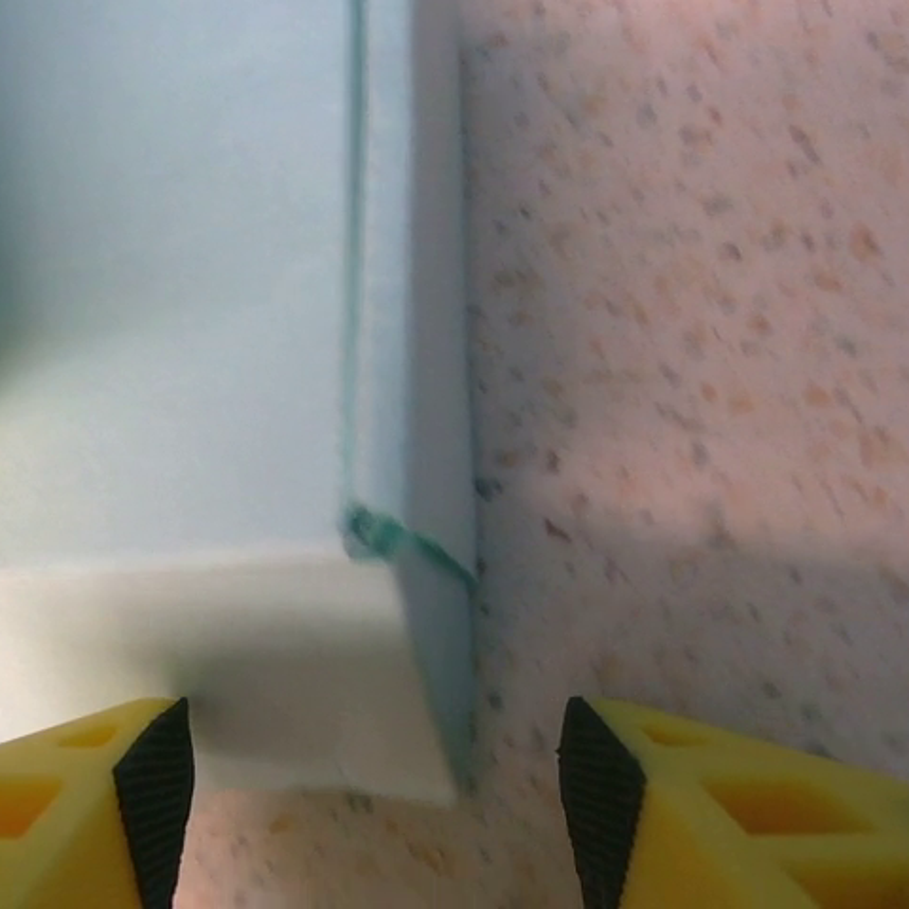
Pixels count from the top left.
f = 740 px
Prompt: how much distance between gripper fingers and the paper box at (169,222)
In centimetres, please. Just the number.
Response: 6.9

